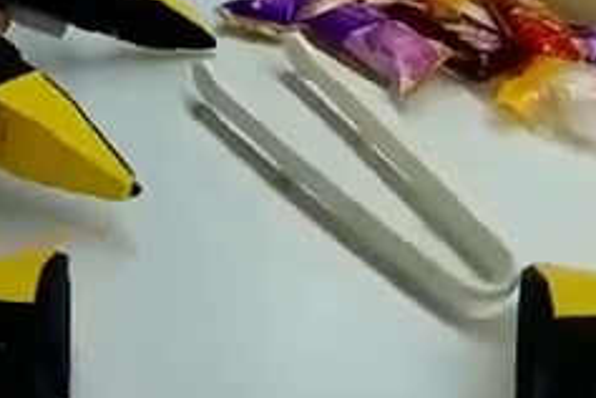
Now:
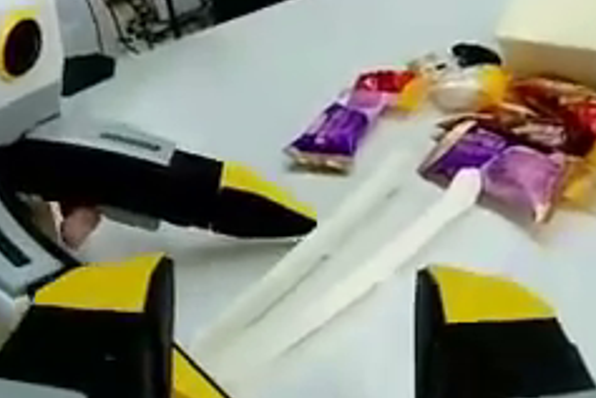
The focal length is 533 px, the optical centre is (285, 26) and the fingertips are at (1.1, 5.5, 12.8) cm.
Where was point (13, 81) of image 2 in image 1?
out of view
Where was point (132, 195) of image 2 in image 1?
out of view
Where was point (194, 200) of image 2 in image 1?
[103, 6]
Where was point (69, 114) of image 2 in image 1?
out of view
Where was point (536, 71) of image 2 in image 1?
out of view
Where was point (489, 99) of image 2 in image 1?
out of view
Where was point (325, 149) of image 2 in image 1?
[261, 15]
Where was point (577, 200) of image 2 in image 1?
[522, 112]
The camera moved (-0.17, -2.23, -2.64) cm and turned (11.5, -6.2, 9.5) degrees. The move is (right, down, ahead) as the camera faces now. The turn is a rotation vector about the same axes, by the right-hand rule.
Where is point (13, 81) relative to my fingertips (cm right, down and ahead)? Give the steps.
Match in image 1: out of view, so can't triangulate
Depth by eye: about 18.0 cm
Right of the camera: about -10.2 cm
Down from the camera: about 2.1 cm
From the fingertips = (right, down, depth) - fingertips = (-10.2, 2.1, 18.0) - (1.1, 5.5, 12.8) = (-11.3, -3.4, 5.2) cm
Would the fingertips close on that exact spot? no
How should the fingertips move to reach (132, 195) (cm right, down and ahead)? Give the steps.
Match in image 1: out of view, so can't triangulate
Depth by eye: about 21.7 cm
Right of the camera: about -6.7 cm
Down from the camera: about 7.3 cm
From the fingertips = (right, down, depth) - fingertips = (-6.7, 7.3, 21.7) - (1.1, 5.5, 12.8) = (-7.8, 1.8, 8.9) cm
Would the fingertips close on that exact spot? no
